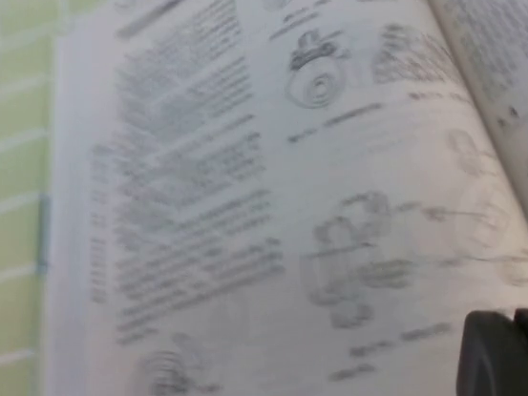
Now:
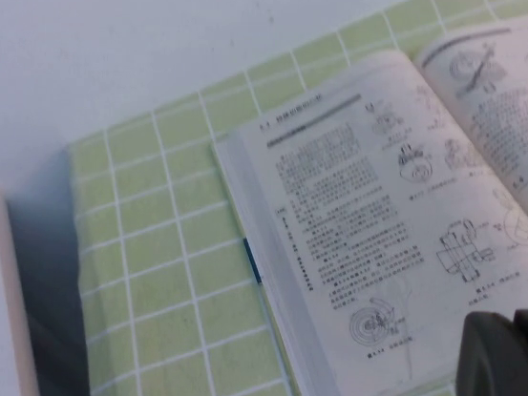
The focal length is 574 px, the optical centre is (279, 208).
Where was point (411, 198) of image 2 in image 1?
[292, 139]
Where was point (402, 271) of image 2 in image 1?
[243, 286]
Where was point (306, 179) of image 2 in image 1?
[149, 97]
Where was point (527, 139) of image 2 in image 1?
out of view
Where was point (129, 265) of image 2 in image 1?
out of view
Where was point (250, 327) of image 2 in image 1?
[10, 351]
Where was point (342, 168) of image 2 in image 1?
[203, 79]
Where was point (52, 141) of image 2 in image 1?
out of view
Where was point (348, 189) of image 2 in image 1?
[203, 118]
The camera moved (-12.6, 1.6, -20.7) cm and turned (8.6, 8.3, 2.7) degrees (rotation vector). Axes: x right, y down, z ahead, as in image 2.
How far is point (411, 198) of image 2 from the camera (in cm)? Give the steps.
Match in image 1: (292, 139)
Lens distortion: small
Corrected for the turn = (292, 139) rotated by (-8.6, -8.3, -2.7) degrees = (207, 227)
Disparity in x = 207 - 411 = -204 px
Pixels from centre = 207 - 279 = -72 px
Depth = (focal length * move right - pixels from centre * move ahead) / disparity = (574 * (-12.6) - (-72) * (-20.7)) / (-204) = (-7232.4 - 1490.4) / (-204) = -8722.8 / (-204) = 42.8 cm
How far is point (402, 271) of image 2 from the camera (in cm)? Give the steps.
Match in image 1: (243, 286)
Lens distortion: small
Corrected for the turn = (243, 286) rotated by (-8.6, -8.3, -2.7) degrees = (161, 383)
Disparity in x = 161 - 402 = -241 px
Pixels from centre = 161 - 279 = -118 px
Depth = (focal length * move right - pixels from centre * move ahead) / disparity = (574 * (-12.6) - (-118) * (-20.7)) / (-241) = (-7232.4 - 2442.6) / (-241) = -9675 / (-241) = 40.1 cm
